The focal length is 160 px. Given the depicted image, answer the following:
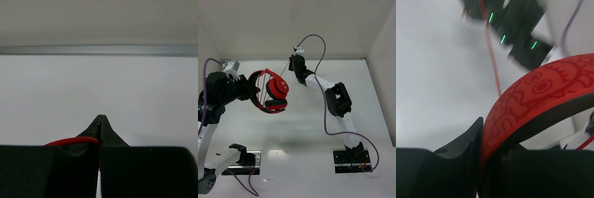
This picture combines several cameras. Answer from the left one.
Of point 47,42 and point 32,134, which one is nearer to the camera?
point 32,134

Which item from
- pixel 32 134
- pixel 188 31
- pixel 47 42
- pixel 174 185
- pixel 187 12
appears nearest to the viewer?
pixel 174 185

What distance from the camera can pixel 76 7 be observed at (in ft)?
0.92

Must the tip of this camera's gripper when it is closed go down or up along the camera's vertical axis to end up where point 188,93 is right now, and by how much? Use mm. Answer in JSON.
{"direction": "up", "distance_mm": 27}

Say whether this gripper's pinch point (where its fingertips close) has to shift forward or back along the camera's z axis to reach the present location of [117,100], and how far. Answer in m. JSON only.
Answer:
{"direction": "forward", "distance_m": 0.148}

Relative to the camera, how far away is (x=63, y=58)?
377 mm

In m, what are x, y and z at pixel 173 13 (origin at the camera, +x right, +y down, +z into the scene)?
(0.119, -0.137, 0.247)

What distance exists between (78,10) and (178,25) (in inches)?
6.93

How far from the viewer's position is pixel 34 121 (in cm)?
33.2

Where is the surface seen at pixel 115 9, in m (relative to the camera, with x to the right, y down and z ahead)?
(0.028, -0.150, 0.266)

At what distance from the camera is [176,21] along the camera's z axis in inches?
10.23

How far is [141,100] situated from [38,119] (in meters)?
0.20

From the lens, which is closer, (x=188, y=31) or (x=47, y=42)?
(x=188, y=31)

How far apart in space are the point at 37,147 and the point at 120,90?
275mm

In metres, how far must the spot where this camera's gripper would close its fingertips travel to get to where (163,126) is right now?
0.15

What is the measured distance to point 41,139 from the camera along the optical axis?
1.024 ft

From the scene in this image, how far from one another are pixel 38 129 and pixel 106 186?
320 mm

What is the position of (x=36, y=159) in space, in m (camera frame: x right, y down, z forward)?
(-0.012, 0.012, 0.033)

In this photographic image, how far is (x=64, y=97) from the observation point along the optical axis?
1.095ft

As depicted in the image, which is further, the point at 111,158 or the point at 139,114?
the point at 139,114

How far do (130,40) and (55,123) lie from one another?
224mm

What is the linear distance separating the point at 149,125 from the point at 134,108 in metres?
0.04

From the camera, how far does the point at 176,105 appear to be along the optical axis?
26.3 cm

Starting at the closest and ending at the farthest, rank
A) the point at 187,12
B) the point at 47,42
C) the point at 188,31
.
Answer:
the point at 187,12 → the point at 188,31 → the point at 47,42

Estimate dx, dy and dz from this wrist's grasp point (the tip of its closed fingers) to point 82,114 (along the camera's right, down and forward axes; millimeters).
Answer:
(-34, 12, 158)

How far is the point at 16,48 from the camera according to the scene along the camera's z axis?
43.7 centimetres

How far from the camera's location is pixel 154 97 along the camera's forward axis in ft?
0.92
